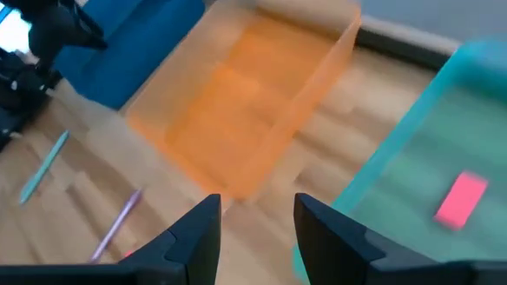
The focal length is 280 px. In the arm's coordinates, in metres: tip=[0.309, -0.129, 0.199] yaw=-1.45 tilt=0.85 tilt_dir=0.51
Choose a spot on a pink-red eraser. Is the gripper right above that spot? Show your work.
Pink-red eraser: pixel (461, 199)
Going straight down, the gripper lands at: (327, 251)
Gap right in the picture: about 0.123 m
Gap up in the picture: about 0.040 m
Picture right, in the arm's axes = (cos(yaw), sin(yaw)) = (cos(-1.45), sin(-1.45)) = (0.121, -0.993)
Picture up, in the arm's axes = (-sin(yaw), cos(yaw)) = (0.993, 0.121)
Move = gap right * picture right + gap up * picture up = 0.123 * (0.121, -0.993) + 0.040 * (0.993, 0.121) = (0.055, -0.117) m
New position = tip + move = (0.309, -0.129) + (0.055, -0.117) = (0.364, -0.246) m
Length of the move = sqrt(0.055^2 + (-0.117)^2) = 0.129 m
Lined up (within 0.02 m)? 0.129 >= 0.02, so no
